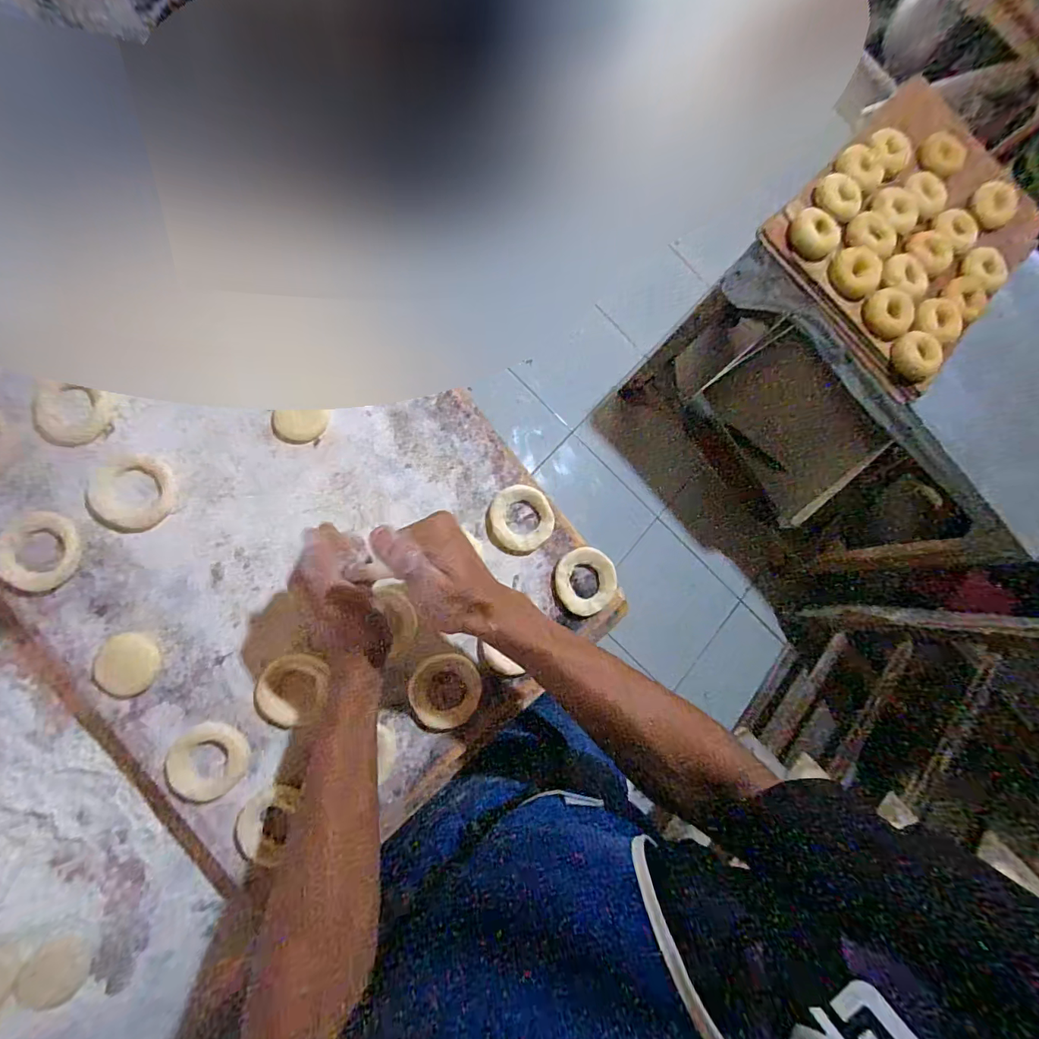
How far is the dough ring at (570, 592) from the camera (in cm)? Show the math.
Edge pixels: (586, 545), (586, 619)
True size ≈ 7.4 cm
Size in pixels = 619 - 545 = 74 px
Focal length ≈ 480 px
Distance = focal length · true size / size in pixels = 480 · 7.4 / 74 = 48.0 cm
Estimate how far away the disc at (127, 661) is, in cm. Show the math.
Edge pixels: (92, 665), (162, 665)
True size ≈ 5.8 cm
Size in pixels = 162 - 92 = 70 px
Distance = focal length · true size / size in pixels = 480 · 5.8 / 70 = 39.8 cm
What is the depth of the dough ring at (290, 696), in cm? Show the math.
Edge pixels: (290, 653), (290, 729)
True size ≈ 6.6 cm
Size in pixels = 729 - 653 = 76 px
Distance = focal length · true size / size in pixels = 480 · 6.6 / 76 = 41.7 cm
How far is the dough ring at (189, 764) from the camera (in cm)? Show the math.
Edge pixels: (163, 764), (249, 764)
True size ≈ 7.1 cm
Size in pixels = 249 - 163 = 86 px
Distance = focal length · true size / size in pixels = 480 · 7.1 / 86 = 39.6 cm
